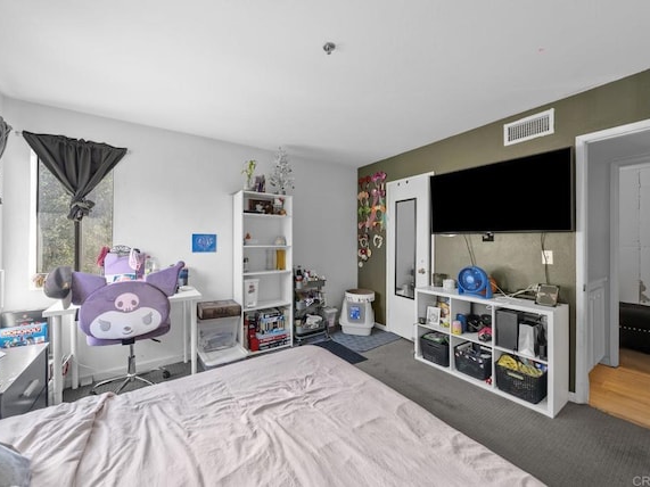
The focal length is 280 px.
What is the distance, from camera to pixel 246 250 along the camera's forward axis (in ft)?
11.3

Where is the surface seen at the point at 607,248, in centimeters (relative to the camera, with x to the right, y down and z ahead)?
(281, 5, 296)

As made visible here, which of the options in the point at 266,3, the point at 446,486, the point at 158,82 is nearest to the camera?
the point at 446,486

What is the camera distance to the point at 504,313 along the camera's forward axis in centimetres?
245

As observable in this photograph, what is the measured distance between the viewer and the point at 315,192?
3.98 metres

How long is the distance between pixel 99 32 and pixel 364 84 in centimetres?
168

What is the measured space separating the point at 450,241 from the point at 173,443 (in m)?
3.06

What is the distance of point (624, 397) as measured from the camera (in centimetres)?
241

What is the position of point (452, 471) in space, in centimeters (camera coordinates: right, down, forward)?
(40, 73, 93)

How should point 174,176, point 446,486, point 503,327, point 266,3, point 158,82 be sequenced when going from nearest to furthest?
point 446,486
point 266,3
point 158,82
point 503,327
point 174,176

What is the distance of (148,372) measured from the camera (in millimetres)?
2698

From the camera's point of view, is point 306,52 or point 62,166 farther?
point 62,166

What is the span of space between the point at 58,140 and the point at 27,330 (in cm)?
158

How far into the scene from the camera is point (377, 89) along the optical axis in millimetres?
2216

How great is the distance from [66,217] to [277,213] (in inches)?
79.8

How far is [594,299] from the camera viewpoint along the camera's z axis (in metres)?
2.68

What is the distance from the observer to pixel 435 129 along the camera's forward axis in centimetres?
301

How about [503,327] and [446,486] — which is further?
[503,327]

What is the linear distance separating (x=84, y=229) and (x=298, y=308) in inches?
93.3

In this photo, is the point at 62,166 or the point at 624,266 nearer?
the point at 62,166

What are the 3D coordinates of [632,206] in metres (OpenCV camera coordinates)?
(4.05, -0.49, 3.93)

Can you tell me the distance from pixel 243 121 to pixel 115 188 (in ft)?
4.52

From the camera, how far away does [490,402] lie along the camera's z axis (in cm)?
235
